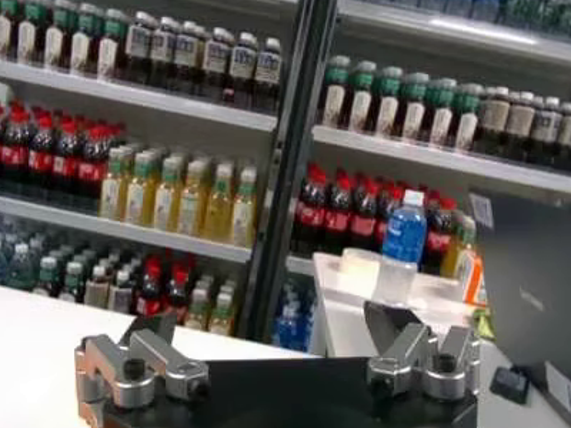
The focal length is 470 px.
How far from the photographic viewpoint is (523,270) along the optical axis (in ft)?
1.87

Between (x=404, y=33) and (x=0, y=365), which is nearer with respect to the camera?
(x=0, y=365)

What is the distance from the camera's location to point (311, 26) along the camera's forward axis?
107.6cm

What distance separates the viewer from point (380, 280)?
801 mm

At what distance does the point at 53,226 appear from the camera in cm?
144.2

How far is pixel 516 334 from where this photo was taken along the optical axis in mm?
633

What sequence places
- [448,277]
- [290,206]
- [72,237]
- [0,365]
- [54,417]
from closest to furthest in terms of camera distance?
1. [54,417]
2. [0,365]
3. [290,206]
4. [448,277]
5. [72,237]

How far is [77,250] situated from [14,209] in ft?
0.81

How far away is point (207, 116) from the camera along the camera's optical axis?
1221mm

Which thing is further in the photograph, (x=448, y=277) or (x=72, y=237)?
(x=72, y=237)

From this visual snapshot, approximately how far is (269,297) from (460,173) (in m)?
0.73

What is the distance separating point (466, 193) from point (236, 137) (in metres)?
0.75

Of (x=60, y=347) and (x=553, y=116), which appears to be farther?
(x=553, y=116)

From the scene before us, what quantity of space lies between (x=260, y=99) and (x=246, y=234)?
0.36m

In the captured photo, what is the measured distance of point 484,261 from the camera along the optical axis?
2.330 feet

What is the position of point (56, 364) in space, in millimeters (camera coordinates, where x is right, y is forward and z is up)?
(-209, 418, -137)

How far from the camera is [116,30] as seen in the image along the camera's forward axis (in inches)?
47.79

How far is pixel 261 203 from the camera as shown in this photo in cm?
127.4

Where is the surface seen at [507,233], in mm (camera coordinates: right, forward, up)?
(275, 600, -24)

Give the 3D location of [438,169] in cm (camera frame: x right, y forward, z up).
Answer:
(46.7, 146.9, 13.8)

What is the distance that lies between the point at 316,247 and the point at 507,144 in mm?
577

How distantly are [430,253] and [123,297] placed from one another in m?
0.84

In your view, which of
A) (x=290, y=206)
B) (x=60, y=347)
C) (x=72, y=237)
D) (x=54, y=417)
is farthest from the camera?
(x=72, y=237)
